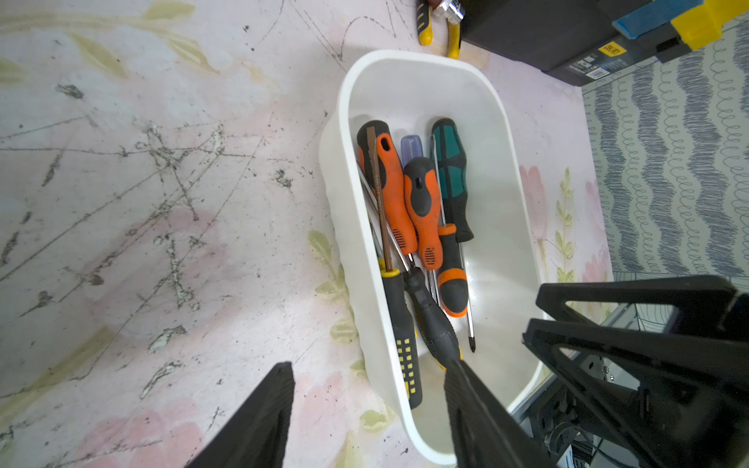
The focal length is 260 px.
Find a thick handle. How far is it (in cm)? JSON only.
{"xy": [422, 189], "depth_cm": 19.8}
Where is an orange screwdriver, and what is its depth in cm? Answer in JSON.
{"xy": [388, 168], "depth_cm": 19.8}
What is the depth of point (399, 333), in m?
0.184
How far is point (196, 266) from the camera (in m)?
0.156
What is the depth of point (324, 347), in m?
0.193
